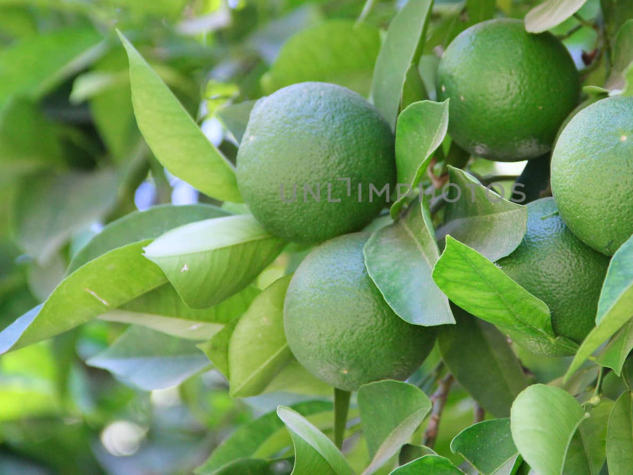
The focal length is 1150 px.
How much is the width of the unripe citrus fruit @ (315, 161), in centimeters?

6.6 cm

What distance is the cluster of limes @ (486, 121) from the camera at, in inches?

19.0 in

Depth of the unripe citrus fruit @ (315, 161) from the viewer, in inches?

18.7 in

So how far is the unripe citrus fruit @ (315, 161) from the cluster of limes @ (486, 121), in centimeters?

7.4 cm

